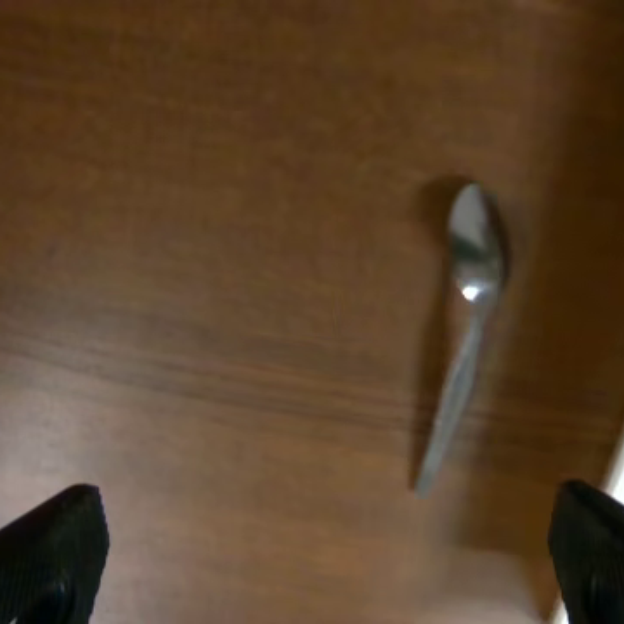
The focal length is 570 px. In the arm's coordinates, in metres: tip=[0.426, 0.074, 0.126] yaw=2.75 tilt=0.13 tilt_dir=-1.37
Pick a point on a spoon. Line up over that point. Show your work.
Spoon: at (479, 266)
Where the gripper would land: (356, 283)
Offset right in the image ≈ 0.046 m
Offset up in the image ≈ 0.009 m
Image right, in the arm's axes = (cos(yaw), sin(yaw)) = (cos(2.75), sin(2.75)) = (-0.924, 0.382)
Image up, in the arm's axes = (-sin(yaw), cos(yaw)) = (-0.382, -0.924)
Move = offset right × image right + offset up × image up = 0.046 × (-0.924, 0.382) + 0.009 × (-0.382, -0.924) = (-0.046, 0.009) m
New position = tip + move = (0.426, 0.074) + (-0.046, 0.009) = (0.380, 0.083) m
Length of the move = √((-0.046)² + 0.009²) = 0.047 m
Lined up before moving (within 0.02 m)? 0.047 ≥ 0.02, so no
